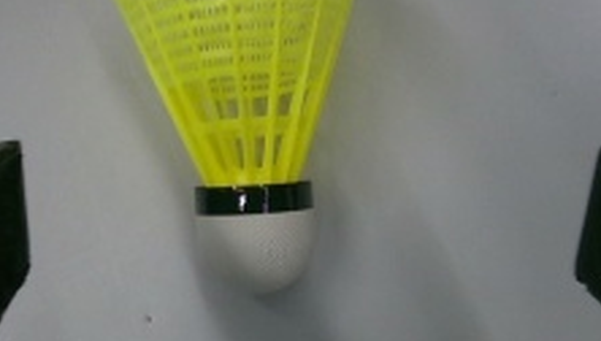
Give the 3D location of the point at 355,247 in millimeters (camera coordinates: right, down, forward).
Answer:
(13, 18, 147)

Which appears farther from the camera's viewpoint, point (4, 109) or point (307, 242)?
point (4, 109)

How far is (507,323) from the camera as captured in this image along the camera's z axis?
14.2 centimetres

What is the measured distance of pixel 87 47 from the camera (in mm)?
163

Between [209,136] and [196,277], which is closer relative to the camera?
[209,136]

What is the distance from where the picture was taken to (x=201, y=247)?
0.137 meters

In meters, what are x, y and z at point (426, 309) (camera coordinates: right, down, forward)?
(0.029, 0.032, 0.143)

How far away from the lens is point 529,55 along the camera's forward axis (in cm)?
16.0

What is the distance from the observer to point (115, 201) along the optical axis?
151 millimetres

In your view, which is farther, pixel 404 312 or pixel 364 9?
pixel 364 9

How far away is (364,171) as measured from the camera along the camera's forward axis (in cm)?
15.2

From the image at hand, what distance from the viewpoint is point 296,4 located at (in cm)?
11.6

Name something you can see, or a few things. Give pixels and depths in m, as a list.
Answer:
- yellow shuttlecock (247, 98): 0.120 m

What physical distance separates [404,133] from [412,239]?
0.027 metres

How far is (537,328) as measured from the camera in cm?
14.2

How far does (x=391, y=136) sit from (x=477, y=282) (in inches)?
1.59

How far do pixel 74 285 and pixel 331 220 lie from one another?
6.6 cm
